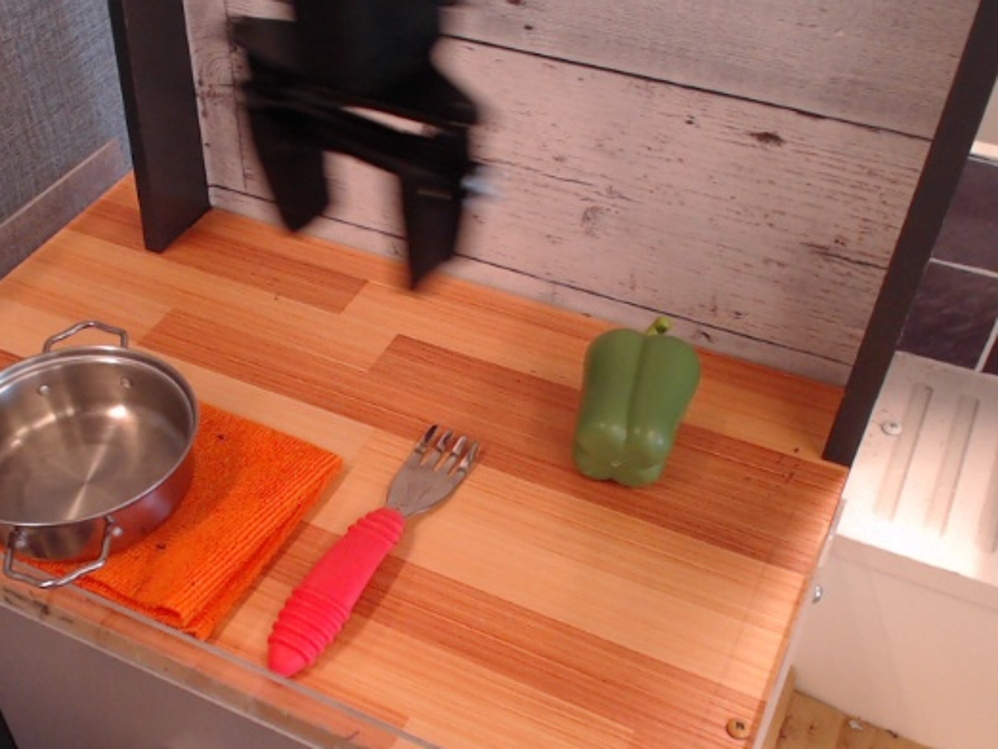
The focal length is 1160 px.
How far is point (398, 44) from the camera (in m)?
0.354
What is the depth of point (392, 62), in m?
0.355
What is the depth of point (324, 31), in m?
0.340
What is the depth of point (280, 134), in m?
0.393
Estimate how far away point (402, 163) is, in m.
0.350
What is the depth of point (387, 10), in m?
0.343
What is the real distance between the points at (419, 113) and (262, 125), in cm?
6.8
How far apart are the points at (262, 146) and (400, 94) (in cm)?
6.3
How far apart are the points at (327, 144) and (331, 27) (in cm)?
5.0
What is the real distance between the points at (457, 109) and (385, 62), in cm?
3.2
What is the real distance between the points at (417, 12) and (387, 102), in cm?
3.3
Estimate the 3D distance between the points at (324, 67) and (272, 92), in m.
0.042
